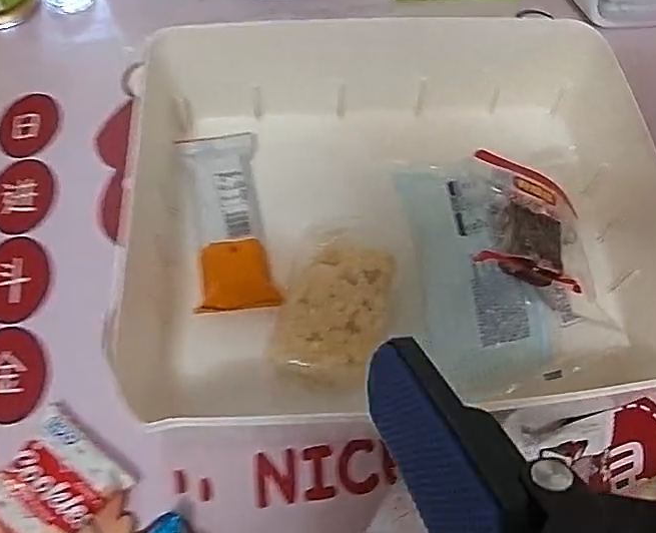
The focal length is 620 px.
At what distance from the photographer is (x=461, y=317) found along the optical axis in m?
0.344

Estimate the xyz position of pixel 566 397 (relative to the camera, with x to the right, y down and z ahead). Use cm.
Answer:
(11.5, 6.2, 27.1)

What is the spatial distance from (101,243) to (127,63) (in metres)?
0.166

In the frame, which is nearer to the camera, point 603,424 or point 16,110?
point 603,424

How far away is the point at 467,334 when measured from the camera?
340mm

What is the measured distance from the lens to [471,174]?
0.368m

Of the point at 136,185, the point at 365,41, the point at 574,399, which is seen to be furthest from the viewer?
the point at 365,41

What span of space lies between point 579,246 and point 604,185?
0.061 m

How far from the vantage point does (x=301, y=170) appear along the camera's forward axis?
0.411m

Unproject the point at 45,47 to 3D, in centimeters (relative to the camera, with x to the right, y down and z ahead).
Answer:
(-23.4, -18.5, 45.7)

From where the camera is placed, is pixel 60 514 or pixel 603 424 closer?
pixel 60 514

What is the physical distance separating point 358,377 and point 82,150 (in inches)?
9.97

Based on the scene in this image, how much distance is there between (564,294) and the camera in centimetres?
34.1

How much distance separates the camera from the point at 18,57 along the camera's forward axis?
17.79 inches

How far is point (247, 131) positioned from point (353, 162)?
0.246ft

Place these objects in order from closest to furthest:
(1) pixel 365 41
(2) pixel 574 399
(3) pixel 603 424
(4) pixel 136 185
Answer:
1. (2) pixel 574 399
2. (4) pixel 136 185
3. (3) pixel 603 424
4. (1) pixel 365 41

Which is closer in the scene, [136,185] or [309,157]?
[136,185]

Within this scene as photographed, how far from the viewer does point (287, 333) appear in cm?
33.3

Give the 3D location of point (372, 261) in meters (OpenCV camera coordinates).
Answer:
(0.025, -0.002, 0.354)

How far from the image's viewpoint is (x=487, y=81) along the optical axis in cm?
41.8

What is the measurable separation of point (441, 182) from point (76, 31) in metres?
0.333

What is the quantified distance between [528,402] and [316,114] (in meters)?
0.253

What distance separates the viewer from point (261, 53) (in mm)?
379
